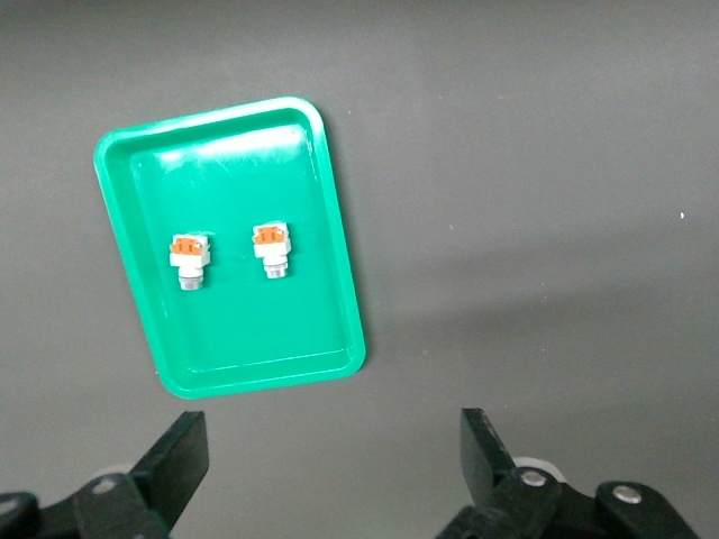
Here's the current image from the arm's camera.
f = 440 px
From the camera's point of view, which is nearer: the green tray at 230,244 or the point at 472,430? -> The point at 472,430 is closer to the camera.
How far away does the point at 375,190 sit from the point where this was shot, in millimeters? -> About 508 millimeters from the camera.
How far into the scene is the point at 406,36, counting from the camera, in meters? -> 0.47 meters from the camera.
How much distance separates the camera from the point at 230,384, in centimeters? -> It's about 55 centimeters away.
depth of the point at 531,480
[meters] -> About 0.10 meters from the camera.
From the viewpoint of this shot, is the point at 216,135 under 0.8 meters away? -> Yes.
